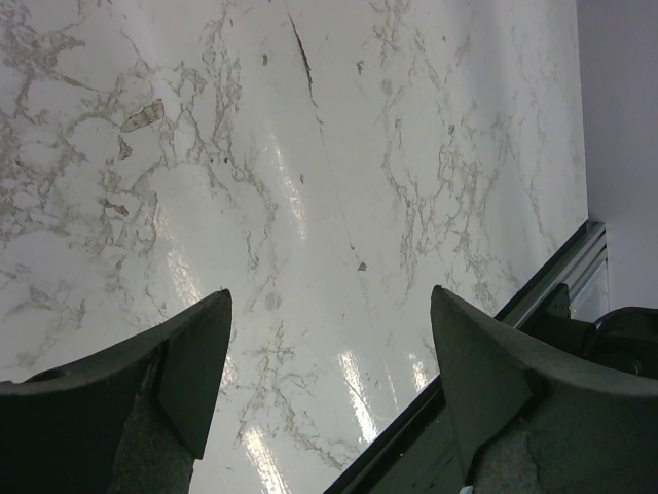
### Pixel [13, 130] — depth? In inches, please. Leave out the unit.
6.9

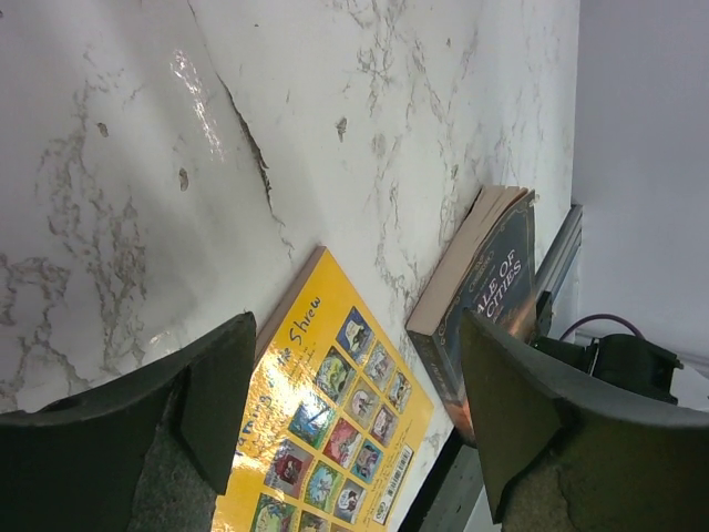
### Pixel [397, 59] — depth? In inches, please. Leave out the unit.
9.0

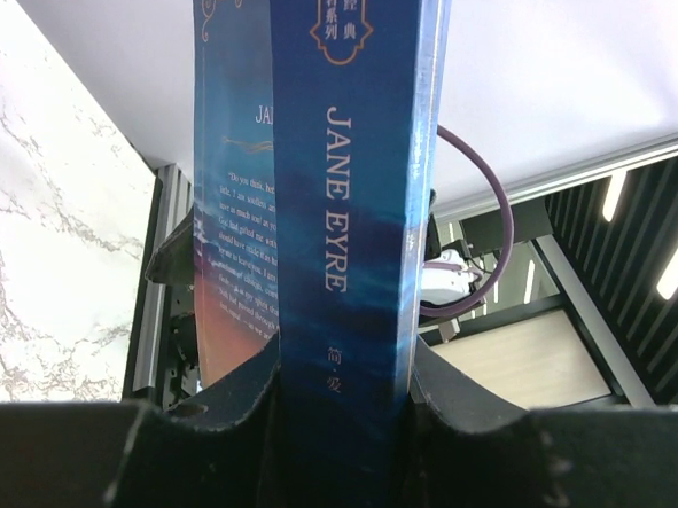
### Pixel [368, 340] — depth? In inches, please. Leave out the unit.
3.0

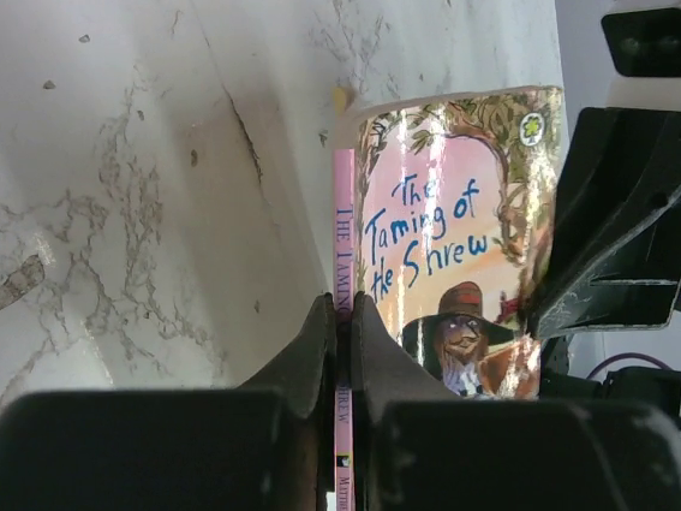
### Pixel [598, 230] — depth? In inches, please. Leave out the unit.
8.2

